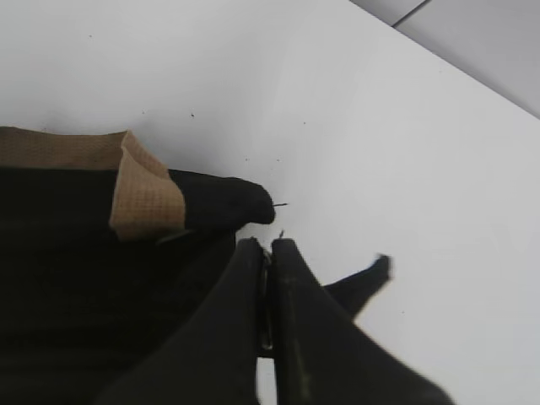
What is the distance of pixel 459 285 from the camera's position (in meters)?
0.393

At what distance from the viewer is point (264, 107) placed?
324mm

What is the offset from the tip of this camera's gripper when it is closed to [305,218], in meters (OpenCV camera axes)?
(0.030, 0.002, 0.233)

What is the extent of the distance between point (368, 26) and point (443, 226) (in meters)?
0.194

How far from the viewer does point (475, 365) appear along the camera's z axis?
1.299ft

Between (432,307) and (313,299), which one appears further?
(432,307)

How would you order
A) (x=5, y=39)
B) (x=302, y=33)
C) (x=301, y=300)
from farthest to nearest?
(x=302, y=33), (x=5, y=39), (x=301, y=300)

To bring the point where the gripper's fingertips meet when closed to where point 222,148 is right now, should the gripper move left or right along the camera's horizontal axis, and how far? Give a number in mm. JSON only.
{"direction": "left", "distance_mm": 36}

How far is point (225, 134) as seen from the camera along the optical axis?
0.310 m

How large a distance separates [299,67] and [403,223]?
0.168 metres

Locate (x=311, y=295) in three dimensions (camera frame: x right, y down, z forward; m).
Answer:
(0.008, 0.023, 0.087)

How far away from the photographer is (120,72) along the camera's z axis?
11.53 inches

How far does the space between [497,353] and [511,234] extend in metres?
0.115

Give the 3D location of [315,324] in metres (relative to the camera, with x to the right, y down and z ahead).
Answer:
(0.008, 0.025, 0.077)

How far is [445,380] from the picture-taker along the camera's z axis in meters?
0.388

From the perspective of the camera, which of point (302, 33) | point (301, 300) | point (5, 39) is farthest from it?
point (302, 33)

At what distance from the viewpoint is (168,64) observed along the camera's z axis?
29.8 centimetres

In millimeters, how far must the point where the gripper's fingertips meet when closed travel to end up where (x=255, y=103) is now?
218

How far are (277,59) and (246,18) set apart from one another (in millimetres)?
38

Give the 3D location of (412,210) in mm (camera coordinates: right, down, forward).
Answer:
(129, 21, 381)

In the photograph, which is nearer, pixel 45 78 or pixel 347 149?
pixel 45 78

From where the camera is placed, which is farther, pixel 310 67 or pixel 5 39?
pixel 310 67

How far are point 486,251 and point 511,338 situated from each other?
0.091 metres

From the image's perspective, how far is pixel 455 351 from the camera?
39.1 centimetres

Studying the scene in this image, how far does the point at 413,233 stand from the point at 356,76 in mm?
151

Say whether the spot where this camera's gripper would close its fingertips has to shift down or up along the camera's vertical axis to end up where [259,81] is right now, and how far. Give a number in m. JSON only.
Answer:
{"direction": "up", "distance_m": 0.107}

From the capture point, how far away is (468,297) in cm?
39.5
